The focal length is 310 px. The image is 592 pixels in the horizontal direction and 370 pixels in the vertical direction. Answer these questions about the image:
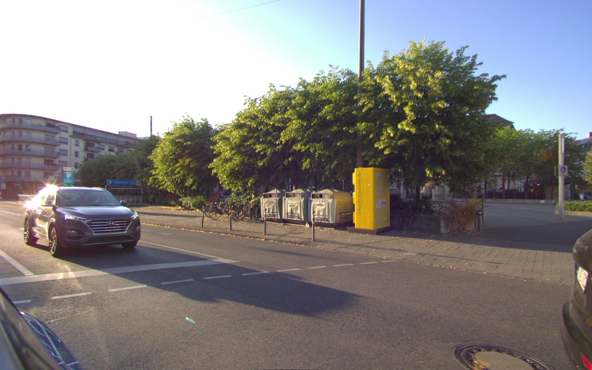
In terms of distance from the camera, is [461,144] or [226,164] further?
[226,164]

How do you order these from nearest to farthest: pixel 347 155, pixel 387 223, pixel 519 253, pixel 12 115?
pixel 519 253
pixel 387 223
pixel 347 155
pixel 12 115

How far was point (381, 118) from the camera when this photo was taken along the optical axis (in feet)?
40.2

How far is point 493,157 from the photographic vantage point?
11436 mm

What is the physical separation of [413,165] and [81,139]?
89876 millimetres

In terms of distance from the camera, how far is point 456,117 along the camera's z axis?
1040 cm

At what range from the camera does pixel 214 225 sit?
599 inches

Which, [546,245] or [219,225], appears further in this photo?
[219,225]

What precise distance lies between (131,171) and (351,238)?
44.5 meters

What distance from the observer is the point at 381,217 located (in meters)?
11.8

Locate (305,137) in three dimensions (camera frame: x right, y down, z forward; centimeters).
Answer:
(64, -202, 1372)

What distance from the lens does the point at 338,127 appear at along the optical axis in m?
13.1

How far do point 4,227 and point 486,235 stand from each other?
1972cm

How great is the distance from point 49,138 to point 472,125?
87896 millimetres

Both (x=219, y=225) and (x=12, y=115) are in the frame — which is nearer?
(x=219, y=225)

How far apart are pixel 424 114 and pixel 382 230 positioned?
446 centimetres

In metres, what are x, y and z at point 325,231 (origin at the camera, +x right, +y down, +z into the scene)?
(1.40, 1.92, 12.75)

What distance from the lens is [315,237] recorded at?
37.0 feet

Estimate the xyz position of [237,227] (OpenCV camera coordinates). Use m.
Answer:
(-2.53, 1.96, 14.40)

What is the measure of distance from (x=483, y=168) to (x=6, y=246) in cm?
1498

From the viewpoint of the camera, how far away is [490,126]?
10.8 metres

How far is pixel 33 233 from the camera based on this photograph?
8428mm

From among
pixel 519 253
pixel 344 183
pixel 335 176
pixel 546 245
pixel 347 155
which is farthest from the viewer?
pixel 335 176
